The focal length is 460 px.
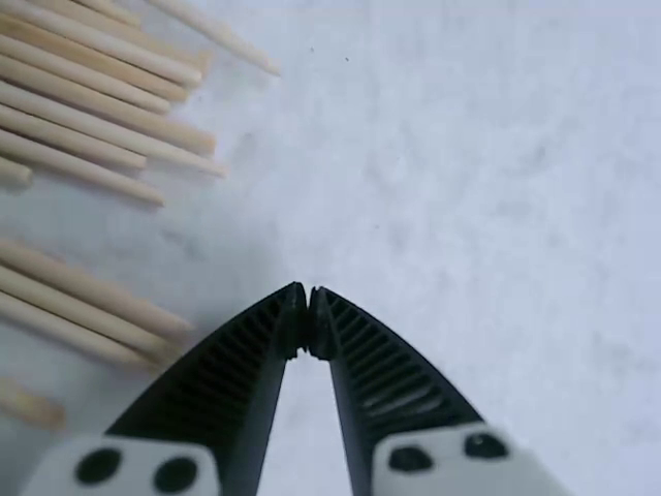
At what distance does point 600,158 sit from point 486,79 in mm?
63

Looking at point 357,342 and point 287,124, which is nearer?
point 357,342

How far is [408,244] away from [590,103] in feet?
0.374

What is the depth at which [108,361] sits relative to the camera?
0.465ft

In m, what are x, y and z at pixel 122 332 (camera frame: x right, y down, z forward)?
(-0.066, 0.025, 0.141)

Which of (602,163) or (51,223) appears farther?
(602,163)

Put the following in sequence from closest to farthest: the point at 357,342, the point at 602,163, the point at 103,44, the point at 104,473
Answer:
1. the point at 104,473
2. the point at 357,342
3. the point at 103,44
4. the point at 602,163

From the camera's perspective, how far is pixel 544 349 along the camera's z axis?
18.6cm

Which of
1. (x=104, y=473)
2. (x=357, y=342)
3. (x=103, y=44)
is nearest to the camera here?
(x=104, y=473)

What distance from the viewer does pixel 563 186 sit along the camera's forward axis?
0.200 meters

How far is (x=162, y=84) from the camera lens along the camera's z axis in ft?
0.512

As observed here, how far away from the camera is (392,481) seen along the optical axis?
0.243 ft

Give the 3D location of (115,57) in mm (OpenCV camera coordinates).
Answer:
(-74, -63, 154)

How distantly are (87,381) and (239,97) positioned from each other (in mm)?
105

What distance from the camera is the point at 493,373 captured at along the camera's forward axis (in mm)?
178

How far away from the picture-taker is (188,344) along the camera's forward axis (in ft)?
0.485

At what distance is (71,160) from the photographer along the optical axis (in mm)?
146

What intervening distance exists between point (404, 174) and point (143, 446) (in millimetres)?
132

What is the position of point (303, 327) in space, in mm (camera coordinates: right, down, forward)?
(-11, 22, 132)

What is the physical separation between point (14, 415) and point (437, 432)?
0.123 metres

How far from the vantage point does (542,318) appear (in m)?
0.188

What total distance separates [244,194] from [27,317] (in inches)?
2.91
